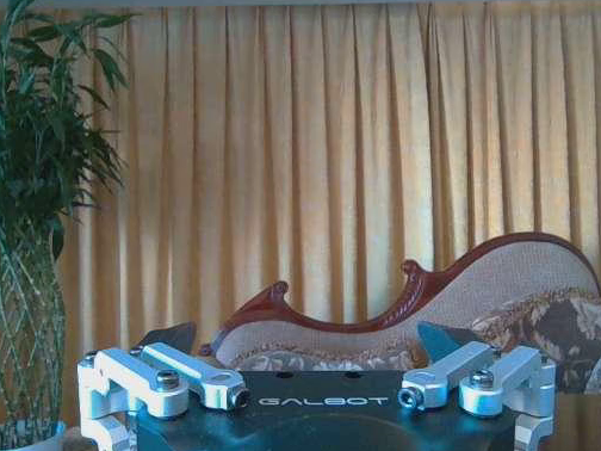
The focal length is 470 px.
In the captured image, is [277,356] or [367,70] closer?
[277,356]

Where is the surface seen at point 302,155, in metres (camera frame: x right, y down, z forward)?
(0.008, -0.380, 2.556)

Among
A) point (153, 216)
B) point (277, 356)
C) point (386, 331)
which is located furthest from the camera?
point (153, 216)

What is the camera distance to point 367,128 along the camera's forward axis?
101.18 inches

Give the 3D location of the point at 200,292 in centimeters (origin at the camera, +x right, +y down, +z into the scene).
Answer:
(-54.1, 36.5, 253.7)

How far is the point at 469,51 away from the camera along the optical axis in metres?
2.632

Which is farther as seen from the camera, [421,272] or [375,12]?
[375,12]

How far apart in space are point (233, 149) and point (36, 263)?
45.00 inches

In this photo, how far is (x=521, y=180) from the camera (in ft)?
8.619

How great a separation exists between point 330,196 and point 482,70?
1.106 meters

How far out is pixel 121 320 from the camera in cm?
248.5

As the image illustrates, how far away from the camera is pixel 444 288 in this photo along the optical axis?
2.034 meters

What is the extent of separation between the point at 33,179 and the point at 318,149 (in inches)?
55.07

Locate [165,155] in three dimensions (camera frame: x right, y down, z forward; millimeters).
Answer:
(-739, -381, 2535)

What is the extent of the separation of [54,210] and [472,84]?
2222 millimetres

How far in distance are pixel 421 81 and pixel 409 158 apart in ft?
1.392

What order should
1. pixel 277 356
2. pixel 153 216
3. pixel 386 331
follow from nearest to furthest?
pixel 277 356, pixel 386 331, pixel 153 216

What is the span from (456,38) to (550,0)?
582mm

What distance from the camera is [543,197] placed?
8.640 feet

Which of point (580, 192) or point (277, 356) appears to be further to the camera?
point (580, 192)

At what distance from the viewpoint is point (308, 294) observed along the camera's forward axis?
2.551 meters

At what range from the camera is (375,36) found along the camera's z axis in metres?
2.587

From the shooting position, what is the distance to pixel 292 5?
2573 mm
